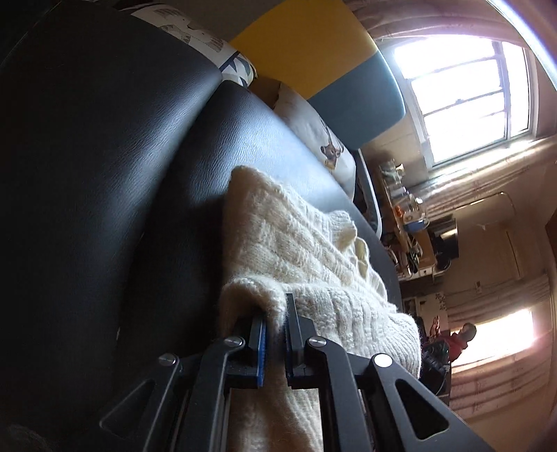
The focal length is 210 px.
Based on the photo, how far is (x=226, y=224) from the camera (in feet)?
0.512

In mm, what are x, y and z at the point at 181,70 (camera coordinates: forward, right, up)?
(168, -105, 196)

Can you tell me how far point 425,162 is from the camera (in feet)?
4.323

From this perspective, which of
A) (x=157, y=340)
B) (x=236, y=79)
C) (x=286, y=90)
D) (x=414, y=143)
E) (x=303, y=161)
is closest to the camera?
(x=157, y=340)

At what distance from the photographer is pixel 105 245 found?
93 millimetres

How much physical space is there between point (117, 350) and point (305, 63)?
0.879 m

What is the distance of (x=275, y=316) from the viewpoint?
3.92 inches

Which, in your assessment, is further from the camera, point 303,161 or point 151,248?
point 303,161

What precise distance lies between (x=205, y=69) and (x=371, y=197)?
800 millimetres

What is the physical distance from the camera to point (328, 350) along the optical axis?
0.241 feet

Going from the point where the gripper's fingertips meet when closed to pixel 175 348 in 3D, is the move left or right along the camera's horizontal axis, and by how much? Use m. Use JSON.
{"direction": "left", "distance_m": 0.059}

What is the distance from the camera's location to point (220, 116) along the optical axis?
198mm

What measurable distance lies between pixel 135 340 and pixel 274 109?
2.374 ft

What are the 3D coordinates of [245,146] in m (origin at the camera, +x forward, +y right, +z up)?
(0.216, -0.031, 0.105)

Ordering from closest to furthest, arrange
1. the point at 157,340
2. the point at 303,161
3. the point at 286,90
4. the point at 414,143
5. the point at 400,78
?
the point at 157,340, the point at 303,161, the point at 286,90, the point at 400,78, the point at 414,143

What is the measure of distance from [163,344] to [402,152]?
168.2 centimetres

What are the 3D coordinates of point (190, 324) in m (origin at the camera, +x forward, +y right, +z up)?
(0.121, -0.053, -0.051)

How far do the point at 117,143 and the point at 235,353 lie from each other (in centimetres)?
14.9

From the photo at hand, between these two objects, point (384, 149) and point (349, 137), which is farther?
point (384, 149)

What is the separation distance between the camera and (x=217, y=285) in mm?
146

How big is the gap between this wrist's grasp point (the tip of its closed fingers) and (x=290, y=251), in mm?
48

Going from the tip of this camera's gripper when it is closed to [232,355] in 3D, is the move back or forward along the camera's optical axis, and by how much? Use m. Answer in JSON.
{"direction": "back", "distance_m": 0.056}

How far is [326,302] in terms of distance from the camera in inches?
4.87

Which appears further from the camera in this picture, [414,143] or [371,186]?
[414,143]

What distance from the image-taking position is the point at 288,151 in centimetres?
29.1

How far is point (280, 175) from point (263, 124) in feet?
0.272

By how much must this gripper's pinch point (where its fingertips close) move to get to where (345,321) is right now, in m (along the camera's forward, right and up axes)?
(-0.007, 0.045, -0.015)
